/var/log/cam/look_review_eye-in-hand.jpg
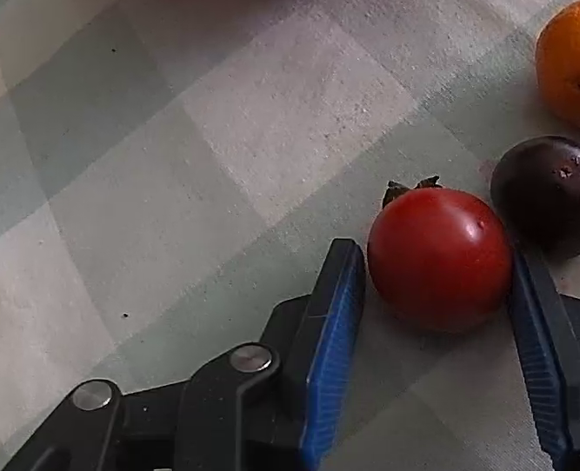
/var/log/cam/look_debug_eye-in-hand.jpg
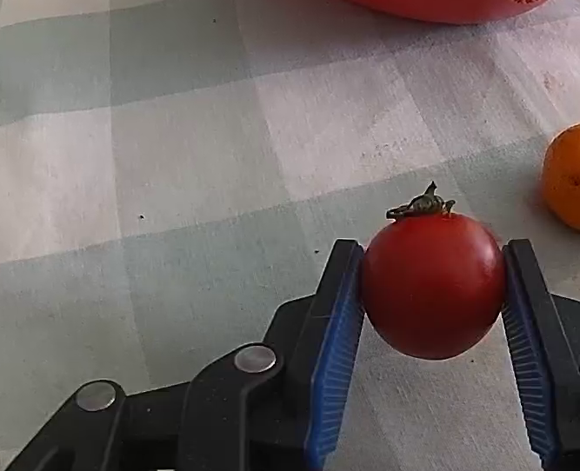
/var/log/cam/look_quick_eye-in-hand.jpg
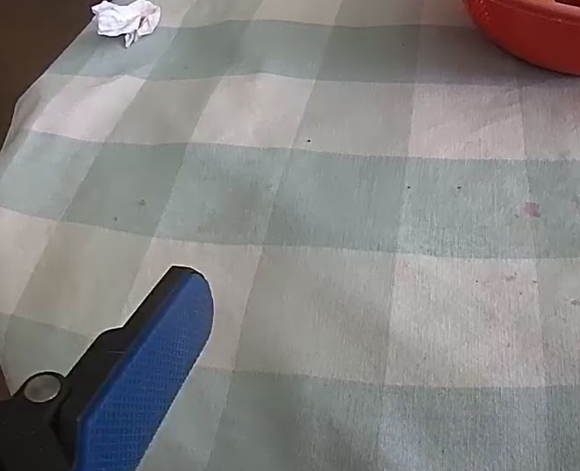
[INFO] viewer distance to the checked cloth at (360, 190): 22.8cm
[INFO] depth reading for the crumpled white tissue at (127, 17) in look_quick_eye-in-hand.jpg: 32.4cm
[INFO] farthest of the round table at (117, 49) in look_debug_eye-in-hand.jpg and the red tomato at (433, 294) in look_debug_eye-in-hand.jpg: the round table
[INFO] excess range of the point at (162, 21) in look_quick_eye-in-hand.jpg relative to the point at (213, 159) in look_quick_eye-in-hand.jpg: 9.0cm
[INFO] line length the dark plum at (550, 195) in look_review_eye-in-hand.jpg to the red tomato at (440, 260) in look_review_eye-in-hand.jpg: 2.9cm
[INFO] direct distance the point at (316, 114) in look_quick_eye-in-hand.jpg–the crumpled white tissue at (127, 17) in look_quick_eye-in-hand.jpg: 16.0cm
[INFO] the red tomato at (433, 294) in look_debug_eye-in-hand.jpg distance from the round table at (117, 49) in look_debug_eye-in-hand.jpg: 15.5cm
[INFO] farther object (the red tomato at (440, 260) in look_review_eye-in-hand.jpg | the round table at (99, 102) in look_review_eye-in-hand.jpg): the round table
